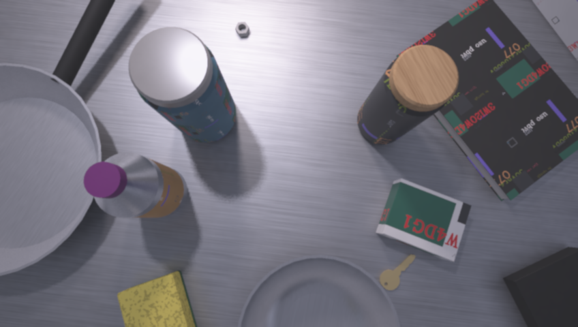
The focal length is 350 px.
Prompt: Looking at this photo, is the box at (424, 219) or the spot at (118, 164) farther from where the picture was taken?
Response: box at (424, 219)

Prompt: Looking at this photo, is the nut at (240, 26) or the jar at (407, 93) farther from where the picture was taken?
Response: nut

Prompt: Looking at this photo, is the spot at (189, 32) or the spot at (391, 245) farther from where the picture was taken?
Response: spot at (391, 245)

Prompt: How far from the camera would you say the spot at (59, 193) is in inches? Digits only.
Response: 16.4

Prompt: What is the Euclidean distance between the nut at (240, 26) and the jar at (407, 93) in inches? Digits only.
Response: 10.2

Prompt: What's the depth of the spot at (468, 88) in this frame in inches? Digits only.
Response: 16.9

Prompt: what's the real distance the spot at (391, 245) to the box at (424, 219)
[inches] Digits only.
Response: 2.1

